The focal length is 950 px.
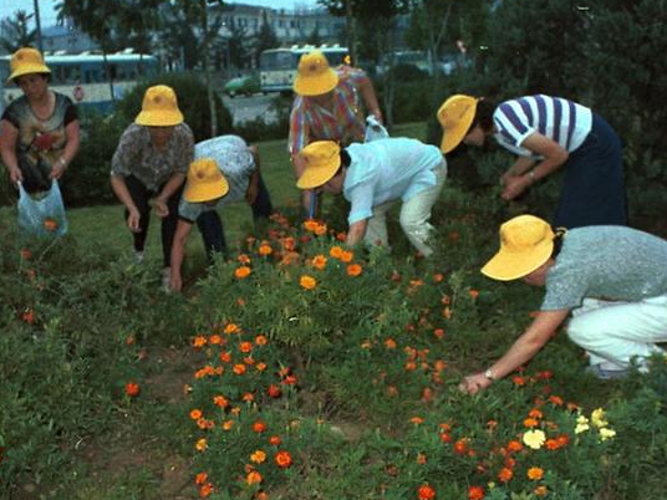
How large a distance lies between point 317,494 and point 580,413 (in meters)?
1.05

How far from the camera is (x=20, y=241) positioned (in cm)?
464

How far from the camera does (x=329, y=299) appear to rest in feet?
12.8

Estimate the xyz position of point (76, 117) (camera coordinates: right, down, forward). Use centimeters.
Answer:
(-156, -81, 568)

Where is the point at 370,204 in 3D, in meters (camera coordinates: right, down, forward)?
(0.19, -0.24, 5.02)

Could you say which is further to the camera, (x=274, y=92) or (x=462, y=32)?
(x=274, y=92)

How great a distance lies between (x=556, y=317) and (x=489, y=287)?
1.27 m

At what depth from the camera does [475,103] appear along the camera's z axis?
5154mm

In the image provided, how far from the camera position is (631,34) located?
6.80 m

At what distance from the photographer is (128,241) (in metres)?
8.66

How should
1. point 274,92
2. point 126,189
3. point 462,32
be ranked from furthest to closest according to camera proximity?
point 274,92
point 462,32
point 126,189

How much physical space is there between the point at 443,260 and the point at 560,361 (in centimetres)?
98

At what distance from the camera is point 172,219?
5882mm

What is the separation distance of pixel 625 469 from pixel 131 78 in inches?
1503

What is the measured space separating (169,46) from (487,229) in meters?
46.1

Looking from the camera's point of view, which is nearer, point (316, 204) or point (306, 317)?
point (306, 317)

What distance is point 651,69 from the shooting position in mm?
6908

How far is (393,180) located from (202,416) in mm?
2276

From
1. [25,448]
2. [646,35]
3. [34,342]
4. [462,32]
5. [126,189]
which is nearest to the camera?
[25,448]

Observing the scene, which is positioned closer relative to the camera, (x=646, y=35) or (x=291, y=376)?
(x=291, y=376)

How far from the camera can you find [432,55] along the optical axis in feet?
112

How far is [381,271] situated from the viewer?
4.13 metres

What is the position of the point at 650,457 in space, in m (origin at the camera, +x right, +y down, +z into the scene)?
(1.08, 0.71, 3.32)
